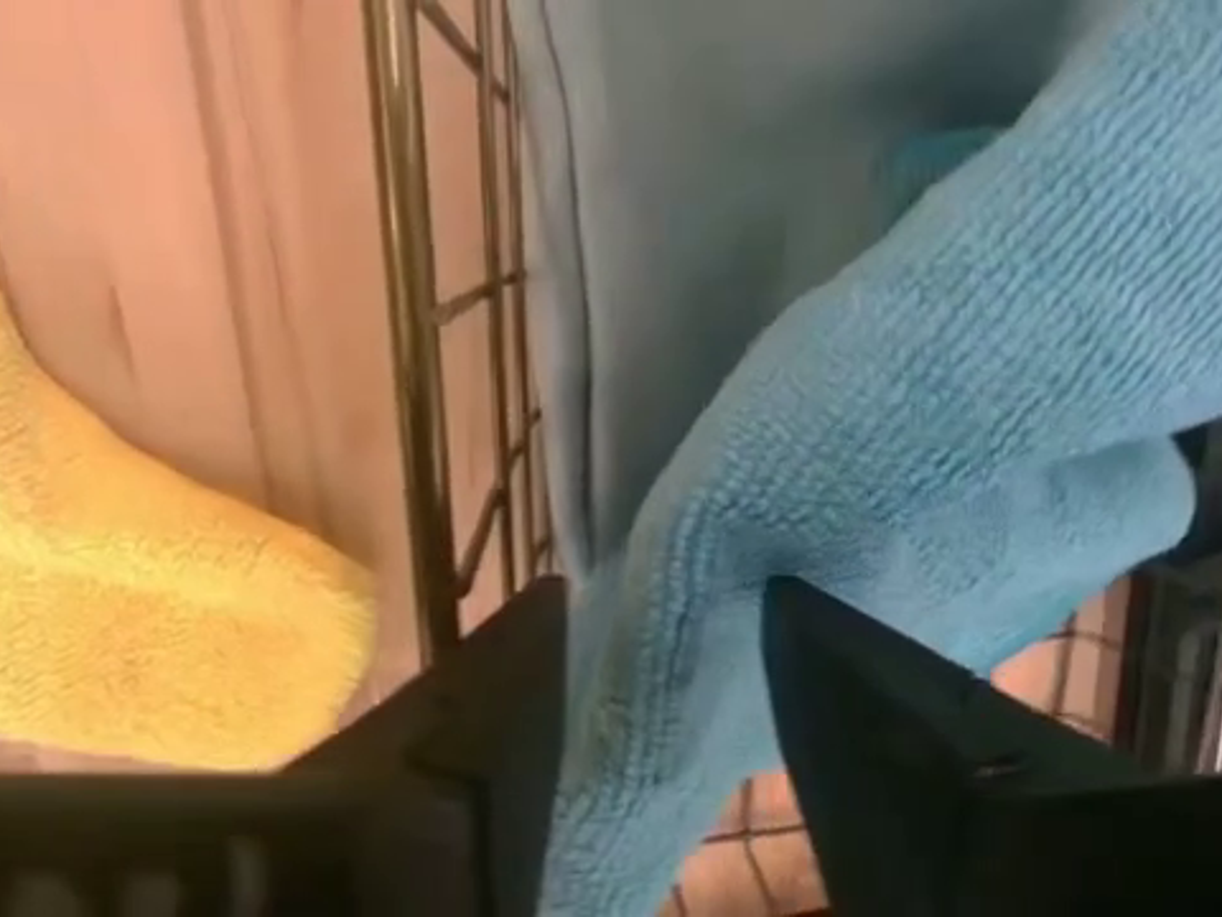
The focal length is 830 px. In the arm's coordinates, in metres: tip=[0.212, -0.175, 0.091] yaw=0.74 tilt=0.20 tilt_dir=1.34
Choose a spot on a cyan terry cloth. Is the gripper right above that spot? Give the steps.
Cyan terry cloth: pixel (1134, 276)
Going straight down, the gripper lands at: (666, 603)
Gap right in the image ≈ 0.056 m
Gap up in the image ≈ 0.042 m
Image right, in the arm's axes = (cos(yaw), sin(yaw)) = (cos(0.74), sin(0.74)) = (0.738, 0.674)
Image up, in the arm's axes = (-sin(yaw), cos(yaw)) = (-0.674, 0.738)
Move = gap right × image right + gap up × image up = 0.056 × (0.738, 0.674) + 0.042 × (-0.674, 0.738) = (0.013, 0.069) m
Goal = tip + move = (0.212, -0.175) + (0.013, 0.069) = (0.225, -0.106) m
Distance to move = √(0.013² + 0.069²) = 0.070 m
Lined up (within 0.02 m)? 0.070 ≥ 0.02, so no
